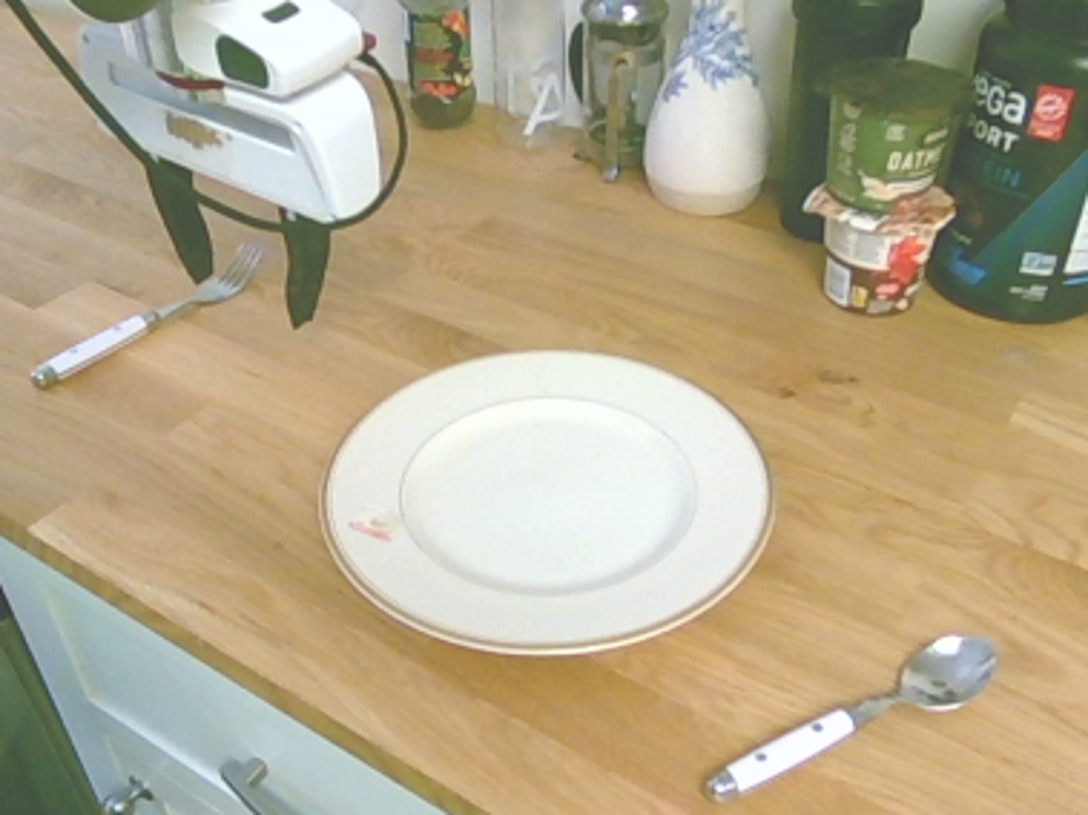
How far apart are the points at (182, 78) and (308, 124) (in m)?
0.08
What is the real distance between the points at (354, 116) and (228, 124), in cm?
7.8
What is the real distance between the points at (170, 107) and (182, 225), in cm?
9.2
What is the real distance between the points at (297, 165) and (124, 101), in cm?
13.2
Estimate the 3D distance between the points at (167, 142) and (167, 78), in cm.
6.0
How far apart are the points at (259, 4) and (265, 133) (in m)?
0.07
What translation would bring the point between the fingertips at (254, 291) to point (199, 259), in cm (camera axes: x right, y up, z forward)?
-3.6, 2.1, 0.3
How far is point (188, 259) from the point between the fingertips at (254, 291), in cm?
4.8
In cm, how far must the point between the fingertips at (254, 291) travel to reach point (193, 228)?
5.4
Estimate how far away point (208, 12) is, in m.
0.57
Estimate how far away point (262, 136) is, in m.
0.62
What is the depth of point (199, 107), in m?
0.64
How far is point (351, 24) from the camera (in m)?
0.60
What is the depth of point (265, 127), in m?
0.62
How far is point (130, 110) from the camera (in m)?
0.67
